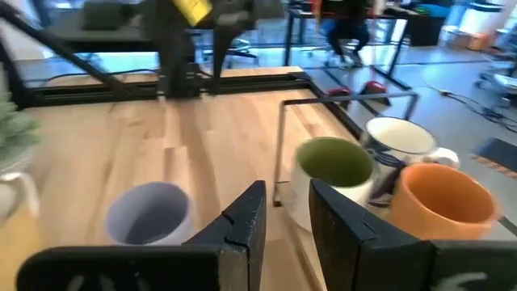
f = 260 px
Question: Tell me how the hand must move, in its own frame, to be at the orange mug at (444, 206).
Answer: 0.199 metres right, 0.115 metres down, 0.160 metres forward

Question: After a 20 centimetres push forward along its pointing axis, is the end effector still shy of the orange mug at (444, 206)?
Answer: no

